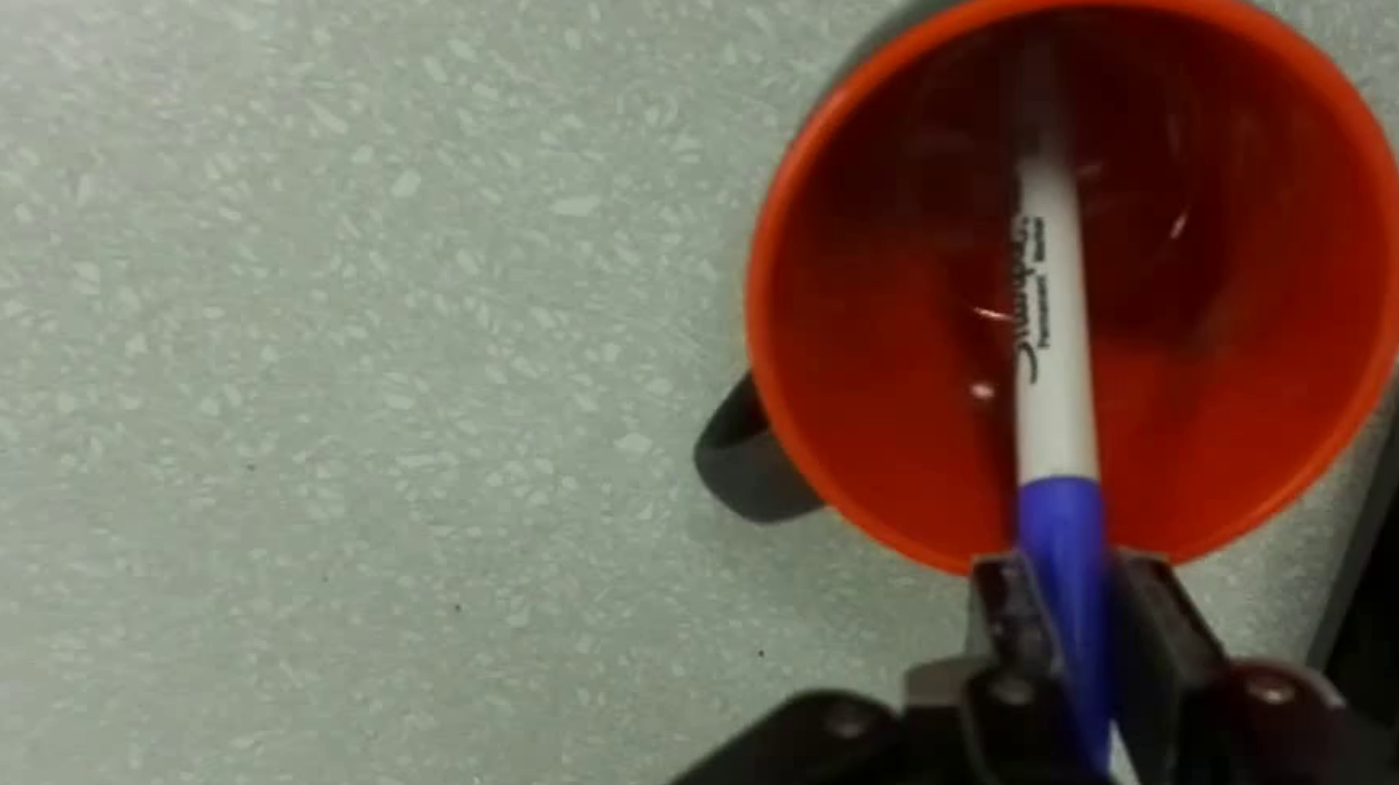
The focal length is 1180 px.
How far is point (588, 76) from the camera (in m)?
0.235
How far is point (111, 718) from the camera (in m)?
0.341
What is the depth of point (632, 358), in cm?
26.8
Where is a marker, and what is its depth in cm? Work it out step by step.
Position in the image: (1059, 392)
Opposite edges: (1015, 451), (1095, 444)
Size in pixels = sqrt((1095 - 1015)**2 + (451 - 444)**2) = 80 px
Real size ~ 1.2 cm
Distance = focal length * real size / size in pixels = 1180 * 1.2 / 80 = 17.7 cm
